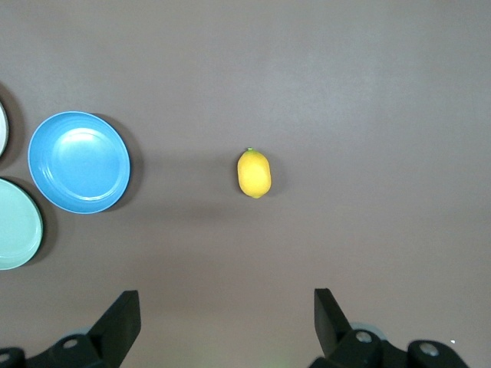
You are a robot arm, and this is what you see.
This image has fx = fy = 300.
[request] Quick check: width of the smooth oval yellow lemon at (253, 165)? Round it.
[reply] 0.06 m
